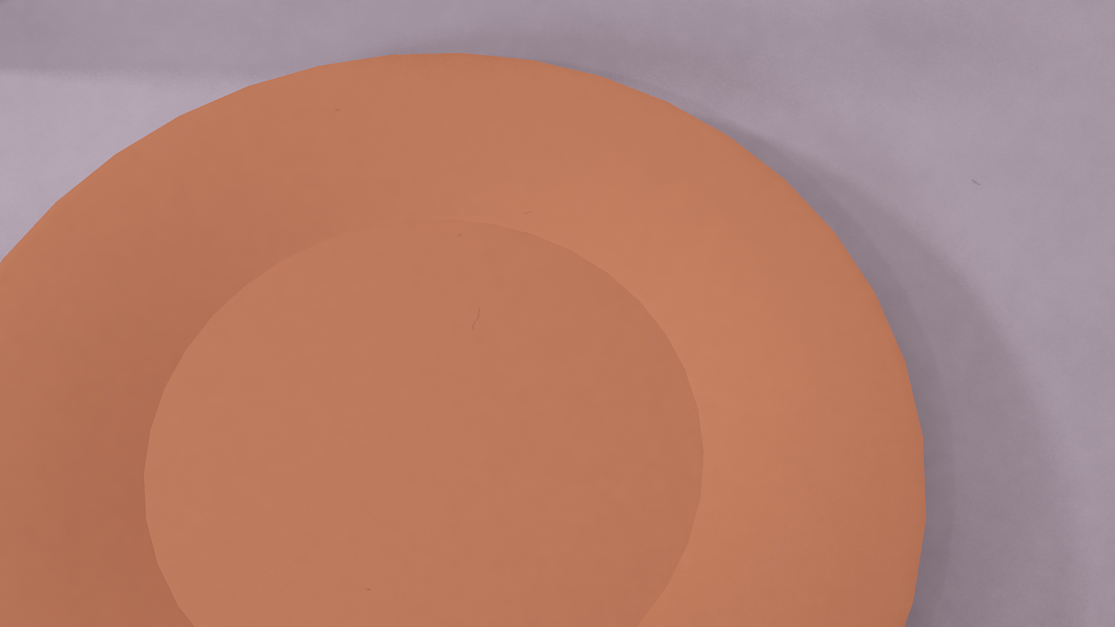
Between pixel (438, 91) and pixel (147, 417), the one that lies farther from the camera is pixel (438, 91).
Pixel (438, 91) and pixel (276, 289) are 7.7 cm apart.
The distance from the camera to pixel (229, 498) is 30.2 cm.
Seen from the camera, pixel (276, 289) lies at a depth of 33.5 cm.
